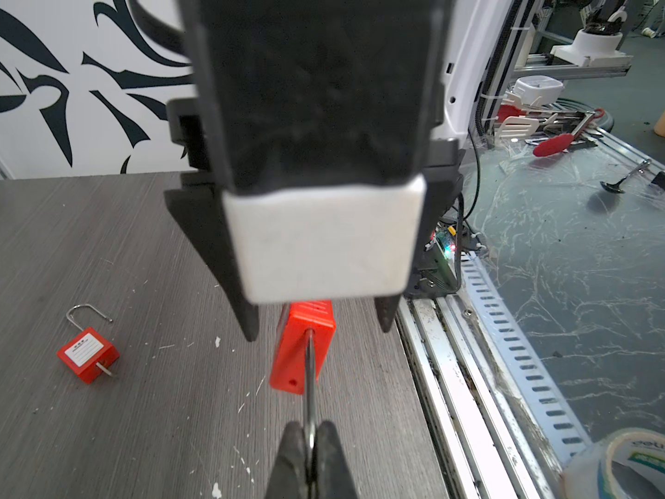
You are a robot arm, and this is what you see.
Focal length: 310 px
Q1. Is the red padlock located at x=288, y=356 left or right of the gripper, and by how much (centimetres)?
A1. 0.7 cm to the left

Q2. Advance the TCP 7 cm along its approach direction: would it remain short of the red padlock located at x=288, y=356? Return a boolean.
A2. False

